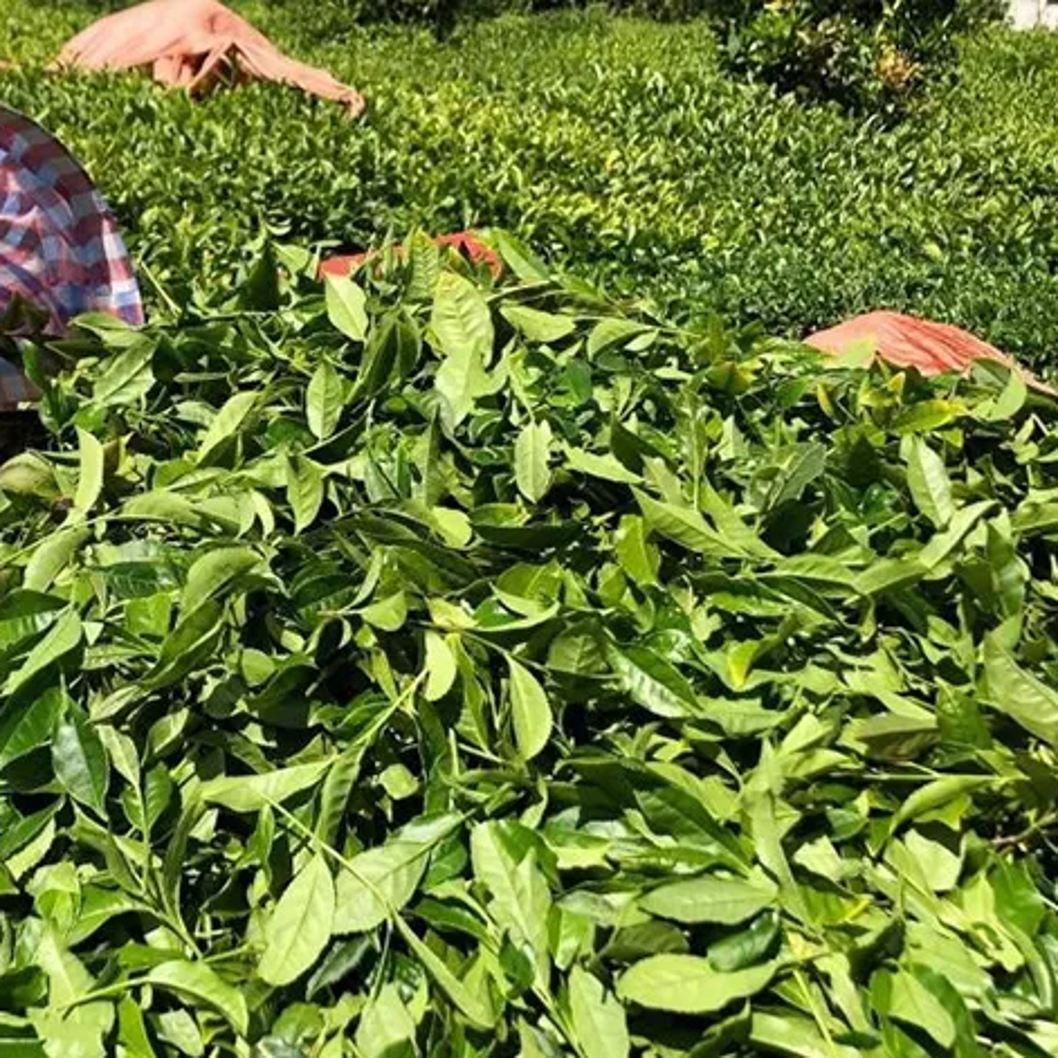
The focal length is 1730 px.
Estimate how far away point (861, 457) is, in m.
1.09
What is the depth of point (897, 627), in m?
0.96
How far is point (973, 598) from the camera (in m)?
0.98
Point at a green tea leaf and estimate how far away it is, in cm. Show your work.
Pixel: (688, 984)
Edges: (618, 984), (767, 982)
Apparent size = sqrt((767 - 618)^2 + (984 - 982)^2) = 149 px
True size ≈ 6.6 cm
Distance = focal length * true size / apparent size = 1730 * 6.6 / 149 = 76.6 cm
